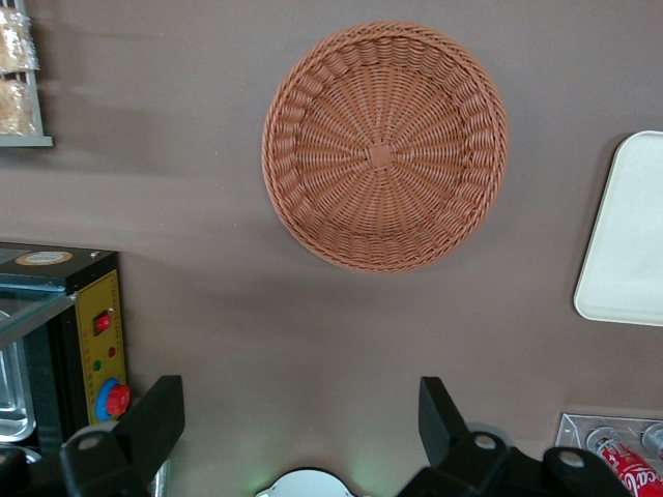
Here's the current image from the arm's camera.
The straight-line distance between the gripper tips and the basket located at [384, 145] is 41.2 cm.
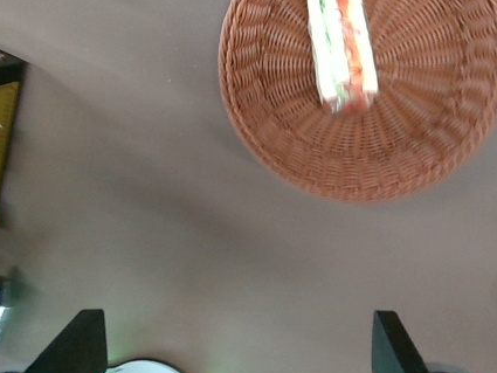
The straight-line distance between the gripper tips and the sandwich is 31.1 cm.
